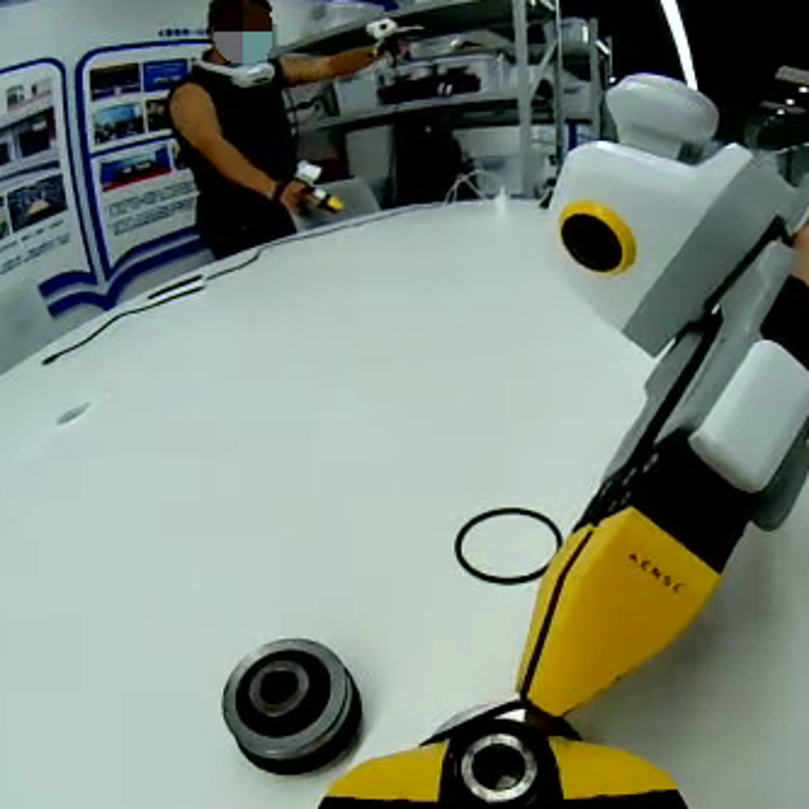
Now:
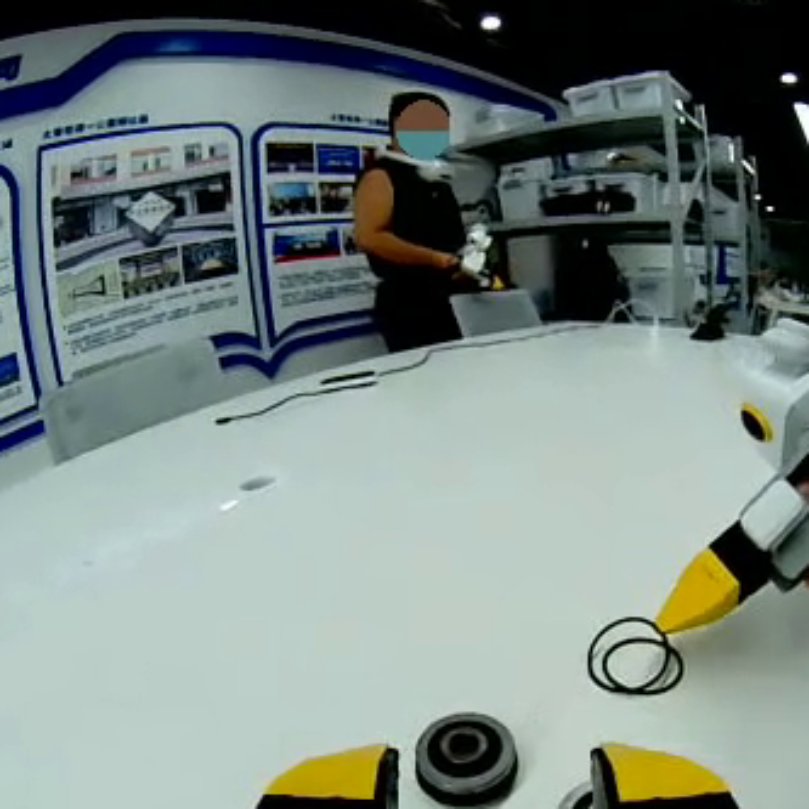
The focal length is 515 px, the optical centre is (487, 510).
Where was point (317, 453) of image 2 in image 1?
[135, 367]
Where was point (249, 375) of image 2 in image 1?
[86, 312]
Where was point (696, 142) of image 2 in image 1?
[547, 23]
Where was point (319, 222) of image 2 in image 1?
[147, 141]
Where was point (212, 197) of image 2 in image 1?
[36, 137]
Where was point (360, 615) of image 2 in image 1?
[168, 536]
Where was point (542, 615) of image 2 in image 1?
[380, 496]
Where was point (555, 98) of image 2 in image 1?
out of view
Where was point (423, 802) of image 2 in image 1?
[248, 772]
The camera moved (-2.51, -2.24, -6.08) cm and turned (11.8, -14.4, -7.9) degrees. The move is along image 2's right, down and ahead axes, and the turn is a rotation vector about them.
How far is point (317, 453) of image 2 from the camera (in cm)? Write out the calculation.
Match in image 1: (135, 367)
Lens distortion: too large to triangulate
Estimated depth ≈ 61.4 cm
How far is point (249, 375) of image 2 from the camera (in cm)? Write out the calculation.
Match in image 1: (86, 312)
Lens distortion: too large to triangulate
Estimated depth ≈ 212.4 cm
